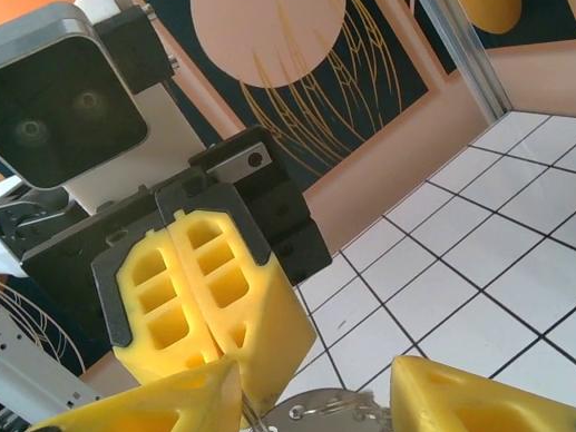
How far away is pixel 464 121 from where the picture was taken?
2.722 feet

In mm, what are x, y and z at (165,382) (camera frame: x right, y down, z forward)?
(-22, 30, 79)

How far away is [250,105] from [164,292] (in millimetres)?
661

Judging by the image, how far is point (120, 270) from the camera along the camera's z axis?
5.38 inches

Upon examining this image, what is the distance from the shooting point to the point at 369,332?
22.77 inches

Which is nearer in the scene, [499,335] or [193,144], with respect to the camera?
[193,144]

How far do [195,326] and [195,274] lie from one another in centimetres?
1.6

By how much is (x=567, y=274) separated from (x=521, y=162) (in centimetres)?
25.1

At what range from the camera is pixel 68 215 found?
0.248 metres

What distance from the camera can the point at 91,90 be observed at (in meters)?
0.133

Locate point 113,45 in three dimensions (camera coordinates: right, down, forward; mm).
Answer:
(-52, -51, 132)

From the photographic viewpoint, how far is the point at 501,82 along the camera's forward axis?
785 mm

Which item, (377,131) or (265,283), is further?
(377,131)

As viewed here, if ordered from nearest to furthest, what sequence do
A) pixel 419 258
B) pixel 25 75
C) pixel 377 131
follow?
pixel 25 75
pixel 419 258
pixel 377 131

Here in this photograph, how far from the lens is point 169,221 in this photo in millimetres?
145

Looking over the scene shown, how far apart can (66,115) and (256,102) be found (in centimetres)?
64.5

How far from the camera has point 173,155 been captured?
176mm
